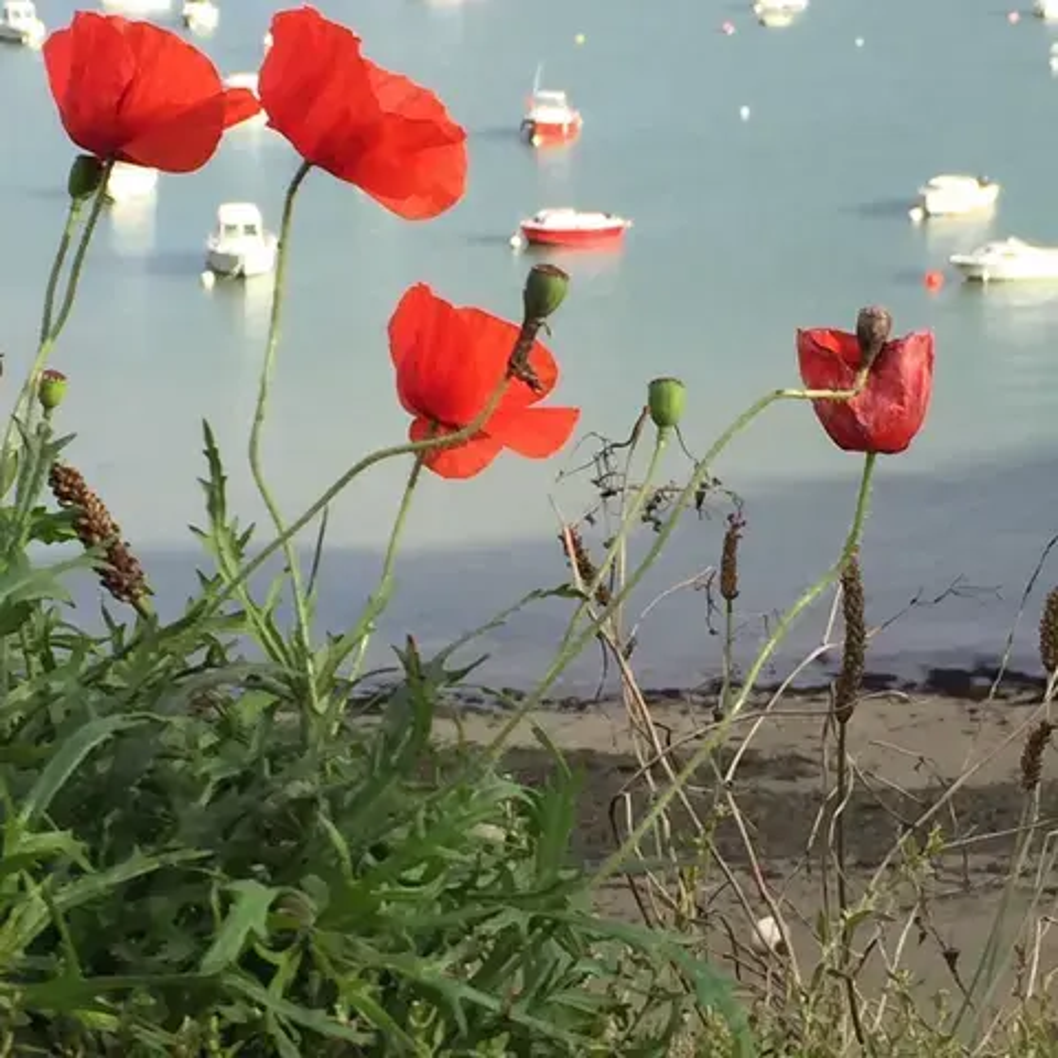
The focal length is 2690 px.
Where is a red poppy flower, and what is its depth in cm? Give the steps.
Location: (139, 93)
Edges: (45, 49), (223, 131)
Apparent span = √((223 − 45)² + (131 − 49)²) = 196 px
Physical span ≈ 7.3 cm
Distance = focal length × physical span / apparent span = 2690 × 7.3 / 196 = 100.2 cm
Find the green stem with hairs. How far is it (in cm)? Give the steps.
Location: (258, 435)
Edges: (298, 166), (316, 708)
Apparent span = √((316 − 298)² + (708 − 166)²) = 542 px
Physical span ≈ 19.8 cm
Distance = focal length × physical span / apparent span = 2690 × 19.8 / 542 = 98.3 cm
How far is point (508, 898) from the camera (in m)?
0.98
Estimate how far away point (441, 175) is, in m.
1.01
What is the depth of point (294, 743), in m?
1.00
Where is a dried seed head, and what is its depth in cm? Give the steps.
Location: (851, 642)
Edges: (847, 721), (856, 554)
Apparent span = √((856 − 847)² + (721 − 554)²) = 167 px
Physical span ≈ 6.8 cm
Distance = focal length × physical span / apparent span = 2690 × 6.8 / 167 = 109.5 cm
